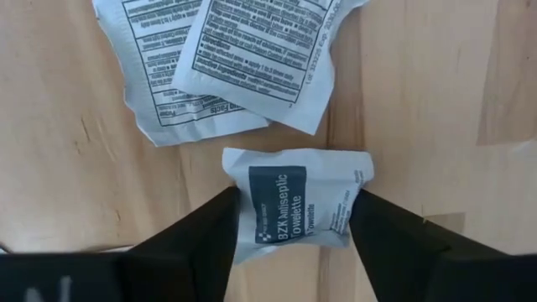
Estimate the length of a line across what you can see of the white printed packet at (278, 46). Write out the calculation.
Actual size ≈ 4.2 cm
Endpoints: (196, 18), (330, 64)
Size in the image = sqrt((330 - 196)^2 + (64 - 18)^2) = 142 px
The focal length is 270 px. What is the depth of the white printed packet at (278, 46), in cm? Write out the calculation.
Depth = focal length * actual size / size in the image = 270 * 4.2 / 142 = 8.0 cm
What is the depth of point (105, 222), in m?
0.118
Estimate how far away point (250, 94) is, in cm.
8.6
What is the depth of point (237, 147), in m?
0.101
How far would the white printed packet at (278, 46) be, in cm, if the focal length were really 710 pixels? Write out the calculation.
Depth = focal length * actual size / size in the image = 710 * 4.2 / 142 = 21.0 cm
